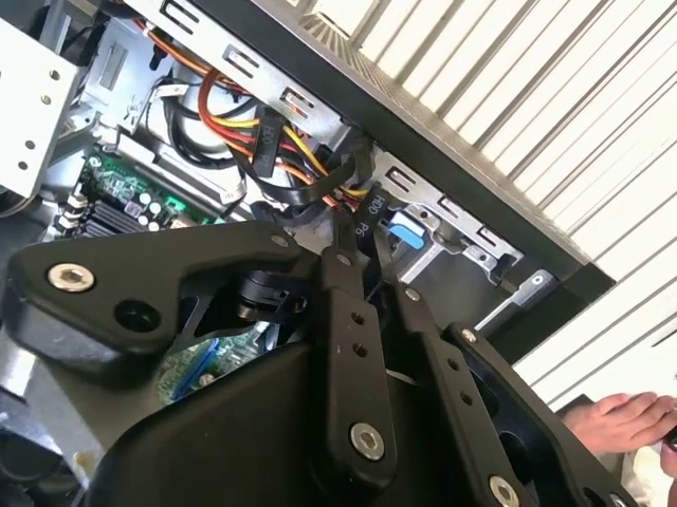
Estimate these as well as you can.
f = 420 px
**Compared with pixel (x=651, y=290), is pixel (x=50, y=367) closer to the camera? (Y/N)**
Y

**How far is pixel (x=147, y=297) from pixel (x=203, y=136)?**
Approx. 10.7 in

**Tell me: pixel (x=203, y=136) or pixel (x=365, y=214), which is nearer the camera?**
Pixel (x=365, y=214)

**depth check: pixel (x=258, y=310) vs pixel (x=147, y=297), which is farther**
Pixel (x=258, y=310)

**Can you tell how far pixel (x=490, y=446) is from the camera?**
Approx. 2.9 in

